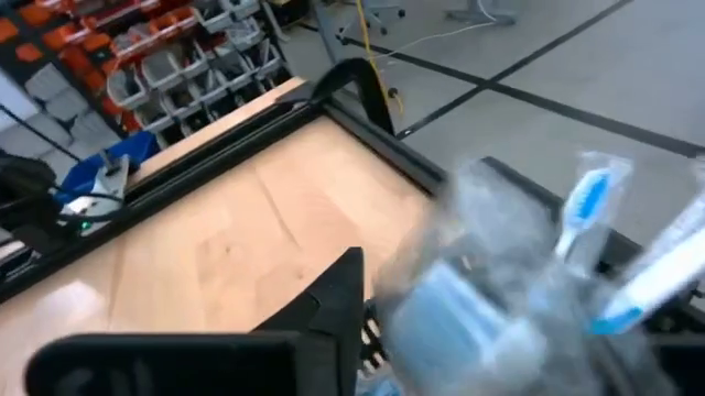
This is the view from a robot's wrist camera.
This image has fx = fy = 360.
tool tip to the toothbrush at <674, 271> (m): 0.11
